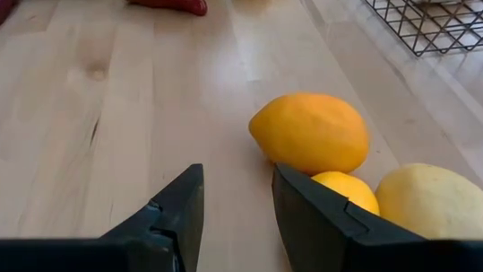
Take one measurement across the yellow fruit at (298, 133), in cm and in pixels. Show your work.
Physical size ~ 7.5 cm
Opposite edges: (251, 133), (367, 133)
Apparent size = 367 - 251 = 116 px
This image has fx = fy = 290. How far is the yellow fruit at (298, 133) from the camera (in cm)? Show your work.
Depth = focal length * physical size / apparent size = 290 * 7.5 / 116 = 18.8 cm
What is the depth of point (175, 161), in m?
0.23
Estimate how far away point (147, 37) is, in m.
0.35
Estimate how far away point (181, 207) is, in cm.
7.0
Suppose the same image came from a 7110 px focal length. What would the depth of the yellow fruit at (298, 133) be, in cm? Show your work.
Depth = focal length * physical size / apparent size = 7110 * 7.5 / 116 = 459.7 cm
